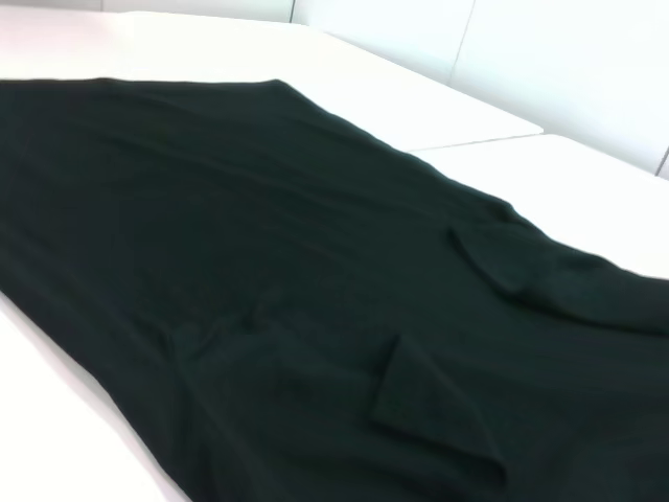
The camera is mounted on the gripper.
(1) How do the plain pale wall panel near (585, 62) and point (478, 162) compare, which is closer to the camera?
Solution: Point (478, 162) is closer.
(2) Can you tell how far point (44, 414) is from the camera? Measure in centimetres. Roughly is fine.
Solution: 29 cm from the camera.
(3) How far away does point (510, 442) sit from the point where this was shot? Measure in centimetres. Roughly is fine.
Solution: Close to 33 cm.
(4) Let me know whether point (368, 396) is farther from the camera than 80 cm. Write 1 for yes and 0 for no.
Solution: 0
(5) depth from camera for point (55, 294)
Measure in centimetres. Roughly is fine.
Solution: 35 cm, roughly.
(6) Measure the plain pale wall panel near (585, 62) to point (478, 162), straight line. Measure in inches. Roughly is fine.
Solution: Roughly 13 in.
